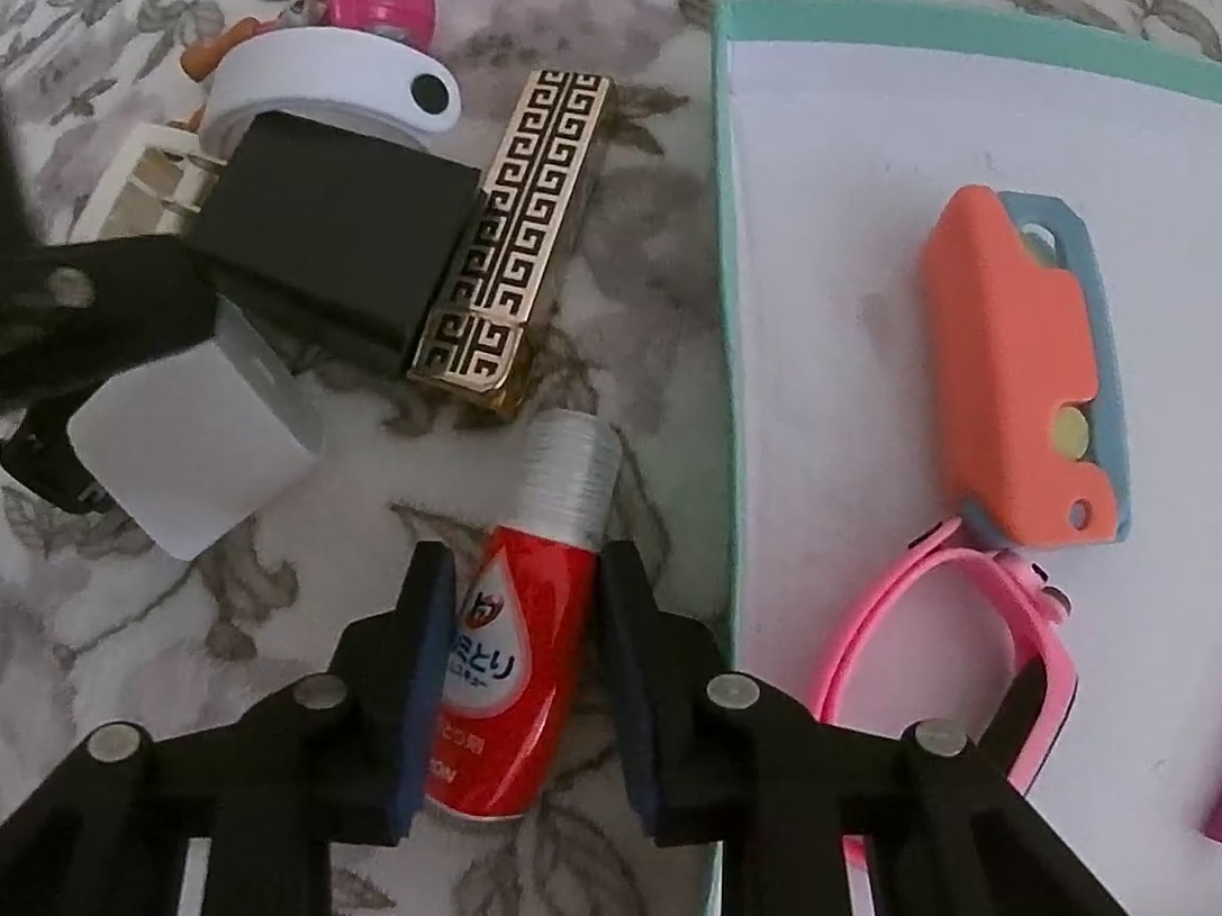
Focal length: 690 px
How wide does the hand have to open to take the red bottle at <514, 661>? In cm, please. Just the number. -> 2.1
Compute the depth of the red bottle at <514, 661> in camera coordinates. In cm, please. Just the number. -> 10.8
